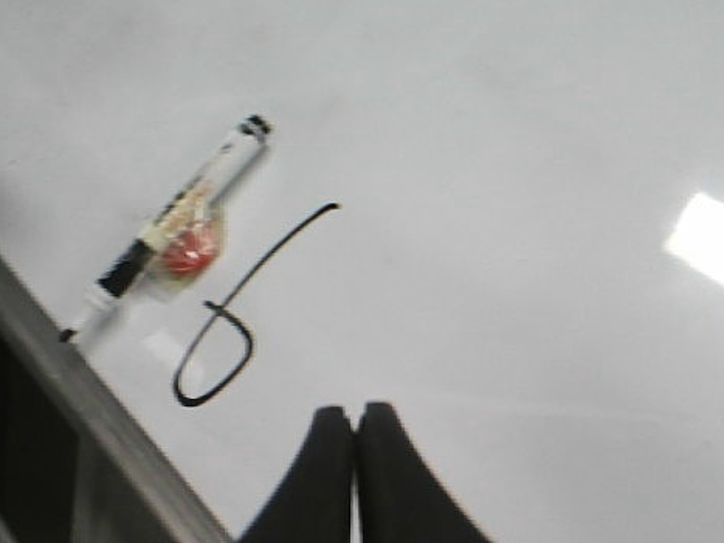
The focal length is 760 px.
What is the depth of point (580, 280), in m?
0.33
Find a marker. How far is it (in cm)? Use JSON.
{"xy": [247, 141], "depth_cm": 38.3}
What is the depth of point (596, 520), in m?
0.30
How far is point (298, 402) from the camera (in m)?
0.35
